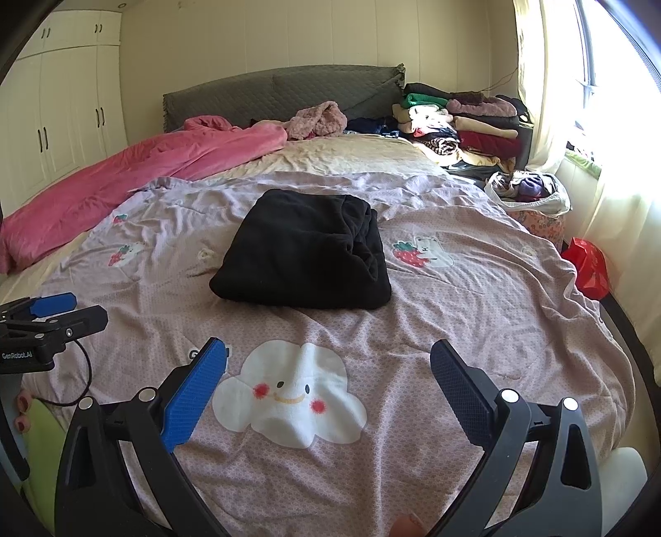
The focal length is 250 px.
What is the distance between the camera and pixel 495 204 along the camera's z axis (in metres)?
0.540

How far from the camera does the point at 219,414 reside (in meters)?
0.180

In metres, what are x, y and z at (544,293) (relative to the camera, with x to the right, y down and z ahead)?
(0.310, 0.032, 0.265)

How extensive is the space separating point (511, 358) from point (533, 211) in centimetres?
129.2

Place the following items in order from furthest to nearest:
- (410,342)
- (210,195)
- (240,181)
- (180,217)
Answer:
(240,181), (210,195), (180,217), (410,342)

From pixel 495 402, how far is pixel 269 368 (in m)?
0.198

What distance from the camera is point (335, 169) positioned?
816 millimetres

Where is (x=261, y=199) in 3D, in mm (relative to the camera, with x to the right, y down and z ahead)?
(-113, -120, 403)

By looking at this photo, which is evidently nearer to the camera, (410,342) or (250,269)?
(410,342)

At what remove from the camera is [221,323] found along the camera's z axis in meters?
0.264

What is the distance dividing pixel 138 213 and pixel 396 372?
75.9 cm

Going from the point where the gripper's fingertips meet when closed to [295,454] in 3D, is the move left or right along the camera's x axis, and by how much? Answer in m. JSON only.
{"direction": "left", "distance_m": 0.027}

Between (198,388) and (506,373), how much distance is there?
0.256m

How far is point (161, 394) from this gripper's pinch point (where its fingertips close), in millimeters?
87

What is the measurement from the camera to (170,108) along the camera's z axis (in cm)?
165.5

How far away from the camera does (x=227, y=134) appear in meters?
1.026

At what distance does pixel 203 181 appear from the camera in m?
0.726

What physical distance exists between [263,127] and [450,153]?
113.1 cm

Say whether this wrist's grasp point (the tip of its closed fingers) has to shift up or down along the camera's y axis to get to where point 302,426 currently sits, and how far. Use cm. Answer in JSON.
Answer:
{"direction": "down", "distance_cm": 8.5}

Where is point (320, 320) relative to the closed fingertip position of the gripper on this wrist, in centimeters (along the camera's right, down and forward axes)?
(-1.0, 1.6, 13.5)

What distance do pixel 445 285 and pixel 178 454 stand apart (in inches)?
13.62

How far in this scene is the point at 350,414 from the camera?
0.603 feet

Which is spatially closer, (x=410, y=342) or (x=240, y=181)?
(x=410, y=342)

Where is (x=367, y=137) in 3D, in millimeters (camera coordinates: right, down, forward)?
(249, -860, 1464)

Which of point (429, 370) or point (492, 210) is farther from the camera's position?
point (492, 210)

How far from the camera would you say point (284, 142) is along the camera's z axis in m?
1.240

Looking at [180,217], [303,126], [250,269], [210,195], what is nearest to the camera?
[250,269]
